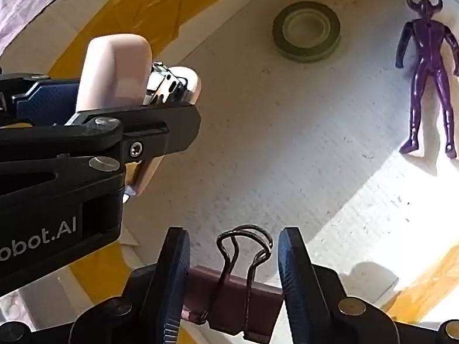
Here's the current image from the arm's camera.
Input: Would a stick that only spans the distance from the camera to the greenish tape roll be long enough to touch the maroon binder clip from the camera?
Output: yes
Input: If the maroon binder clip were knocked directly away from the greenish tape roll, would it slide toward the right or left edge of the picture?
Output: left
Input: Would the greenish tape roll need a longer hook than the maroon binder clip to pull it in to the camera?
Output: yes
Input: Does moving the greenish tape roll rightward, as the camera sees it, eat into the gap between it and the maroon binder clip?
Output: no
